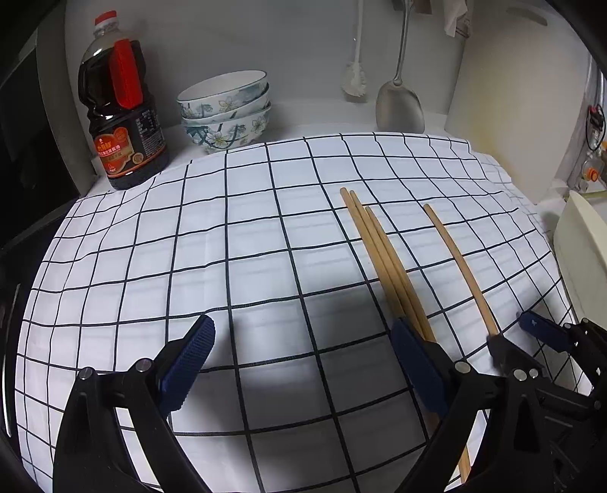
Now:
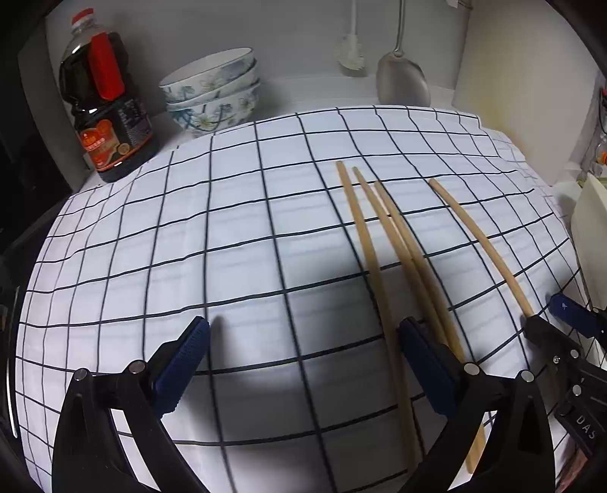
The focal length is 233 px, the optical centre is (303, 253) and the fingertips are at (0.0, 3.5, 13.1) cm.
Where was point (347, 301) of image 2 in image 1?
[355, 304]
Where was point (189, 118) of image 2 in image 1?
[204, 134]
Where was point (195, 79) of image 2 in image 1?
[215, 98]
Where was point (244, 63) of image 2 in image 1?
[259, 87]
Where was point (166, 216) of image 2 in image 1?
[184, 226]
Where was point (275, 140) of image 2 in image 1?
[286, 162]
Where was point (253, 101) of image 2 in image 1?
[264, 123]
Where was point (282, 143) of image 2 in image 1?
[292, 165]
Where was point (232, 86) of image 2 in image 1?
[247, 108]
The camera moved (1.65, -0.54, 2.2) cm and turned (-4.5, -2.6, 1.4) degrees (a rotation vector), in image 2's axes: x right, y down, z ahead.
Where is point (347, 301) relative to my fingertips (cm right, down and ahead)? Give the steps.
Match in image 1: (355, 304)
Lens distortion: too large to triangulate
Depth ≈ 12.5 cm
Right of the camera = (x - centre x) × depth / focal length = (347 - 303) × 12.5 / 233 = 2.4 cm
Down from the camera = (y - centre y) × depth / focal length = (301 - 253) × 12.5 / 233 = 2.6 cm
From the fingertips = (right, down, depth) - fingertips = (2.4, 2.6, 12.5) - (0.0, 3.5, 13.1) = (2.4, -0.9, -0.6) cm
If I closed now, would that point be between the fingertips? maybe
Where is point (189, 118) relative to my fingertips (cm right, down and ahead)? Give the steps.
Match in image 1: (204, 134)
Lens distortion: too large to triangulate
Depth ≈ 19.8 cm
Right of the camera ≈ -12.4 cm
Down from the camera ≈ -14.7 cm
From the fingertips = (right, down, depth) - fingertips = (-12.4, -14.7, 19.8) - (0.0, 3.5, 13.1) = (-12.4, -18.2, 6.7) cm
If I closed now, would that point be between the fingertips? no
